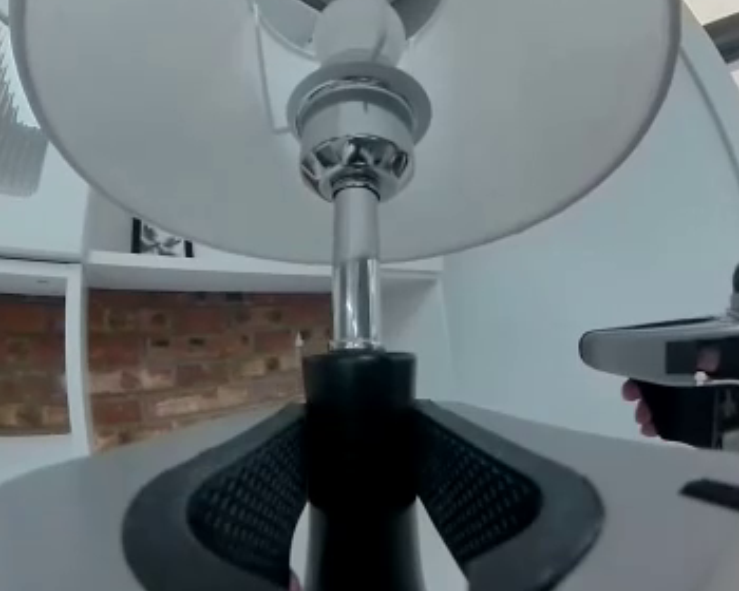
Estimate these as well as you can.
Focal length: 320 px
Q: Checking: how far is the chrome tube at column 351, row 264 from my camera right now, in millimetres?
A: Roughly 104 millimetres.
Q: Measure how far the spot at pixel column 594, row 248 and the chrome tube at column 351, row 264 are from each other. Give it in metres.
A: Straight line: 0.919 metres.
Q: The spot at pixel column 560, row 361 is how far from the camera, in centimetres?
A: Looks like 85.9 centimetres.
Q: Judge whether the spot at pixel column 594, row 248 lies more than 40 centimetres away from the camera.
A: yes
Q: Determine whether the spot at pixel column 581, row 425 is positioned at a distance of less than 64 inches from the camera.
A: yes
